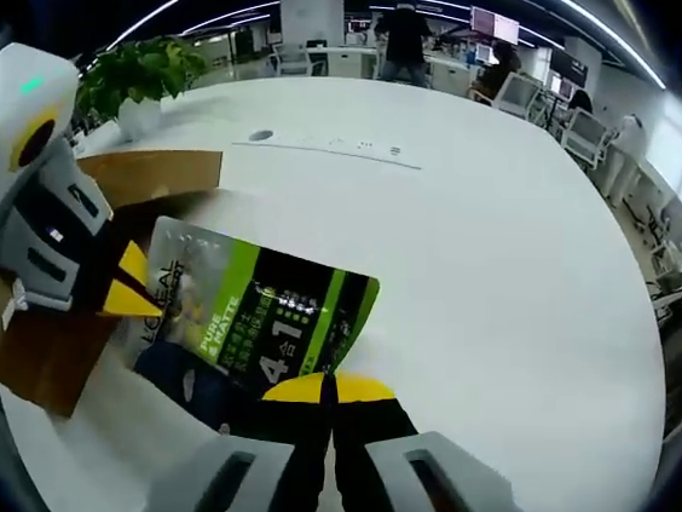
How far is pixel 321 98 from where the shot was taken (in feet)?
1.709

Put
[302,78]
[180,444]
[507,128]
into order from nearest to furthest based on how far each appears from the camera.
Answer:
[180,444], [507,128], [302,78]

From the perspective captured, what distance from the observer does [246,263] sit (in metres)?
0.143

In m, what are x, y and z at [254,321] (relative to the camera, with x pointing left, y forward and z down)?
(0.048, 0.133, 0.036)

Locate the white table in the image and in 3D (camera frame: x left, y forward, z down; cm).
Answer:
(473, 266), at (-11.1, 19.4, 0.9)

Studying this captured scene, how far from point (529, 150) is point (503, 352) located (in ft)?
1.585

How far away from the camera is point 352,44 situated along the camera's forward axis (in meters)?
3.780

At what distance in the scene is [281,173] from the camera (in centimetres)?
28.2

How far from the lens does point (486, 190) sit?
0.272 m

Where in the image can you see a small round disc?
(260, 134)

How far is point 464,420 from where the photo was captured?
11.6 centimetres

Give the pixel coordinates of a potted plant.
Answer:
(140,79)

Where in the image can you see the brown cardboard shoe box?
(57, 361)

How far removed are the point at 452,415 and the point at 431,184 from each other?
0.236 m

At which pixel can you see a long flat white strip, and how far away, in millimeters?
(328, 148), 327 millimeters

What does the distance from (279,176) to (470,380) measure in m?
0.273

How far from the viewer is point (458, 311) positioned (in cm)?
16.7

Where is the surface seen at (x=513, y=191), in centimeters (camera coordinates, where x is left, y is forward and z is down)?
(-23.1, 27.7, -8.7)

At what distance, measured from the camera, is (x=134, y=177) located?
5.36 inches

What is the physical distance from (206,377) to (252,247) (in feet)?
0.281

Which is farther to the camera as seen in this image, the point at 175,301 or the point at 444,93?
the point at 444,93

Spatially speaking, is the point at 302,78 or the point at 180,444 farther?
the point at 302,78
